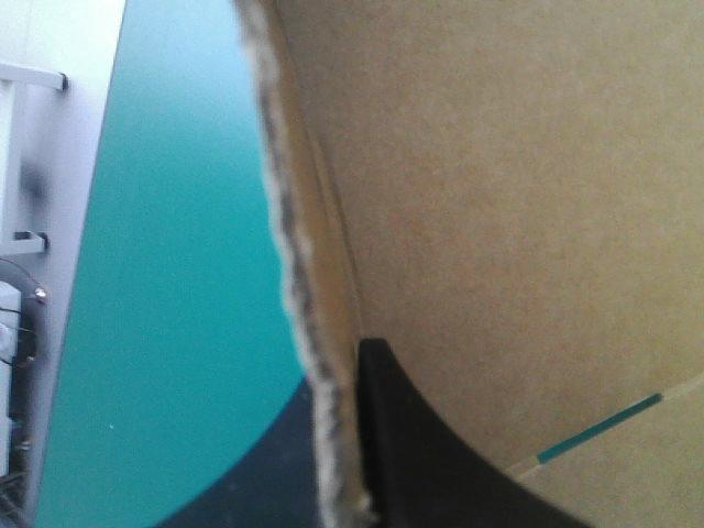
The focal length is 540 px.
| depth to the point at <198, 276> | 41cm. |
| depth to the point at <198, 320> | 42cm. |
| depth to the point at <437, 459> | 7cm. |
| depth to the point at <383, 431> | 8cm. |
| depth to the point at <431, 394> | 16cm. |
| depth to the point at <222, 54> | 38cm. |
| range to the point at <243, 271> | 39cm. |
